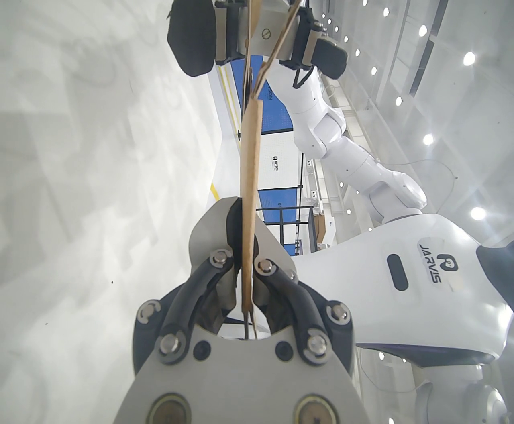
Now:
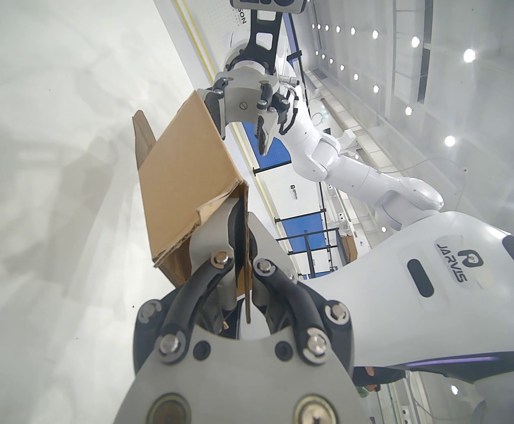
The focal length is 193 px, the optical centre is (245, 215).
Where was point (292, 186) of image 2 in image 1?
[275, 157]
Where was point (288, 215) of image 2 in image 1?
[266, 186]
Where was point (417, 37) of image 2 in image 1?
[426, 27]
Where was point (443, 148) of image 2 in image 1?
[420, 145]
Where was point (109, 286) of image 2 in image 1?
[82, 264]
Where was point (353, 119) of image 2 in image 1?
[345, 98]
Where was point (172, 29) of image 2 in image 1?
out of view
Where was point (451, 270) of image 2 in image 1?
[428, 270]
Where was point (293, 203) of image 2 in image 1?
[273, 175]
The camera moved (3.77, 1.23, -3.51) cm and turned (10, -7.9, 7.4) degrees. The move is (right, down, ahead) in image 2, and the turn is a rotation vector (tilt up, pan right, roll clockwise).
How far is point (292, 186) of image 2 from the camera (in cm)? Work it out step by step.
Match in image 1: (275, 157)
Lens distortion: small
Corrected for the turn = (275, 157) rotated by (-10, 7.9, -7.4) degrees = (296, 186)
Disparity in x = 296 − 292 = 4 px, too small to triangulate
Depth ≈ 360.6 cm
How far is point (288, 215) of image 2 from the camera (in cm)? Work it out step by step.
Match in image 1: (266, 186)
Lens distortion: small
Corrected for the turn = (266, 186) rotated by (-10, 7.9, -7.4) degrees = (291, 215)
Disparity in x = 291 − 288 = 3 px, too small to triangulate
Depth ≈ 398.7 cm
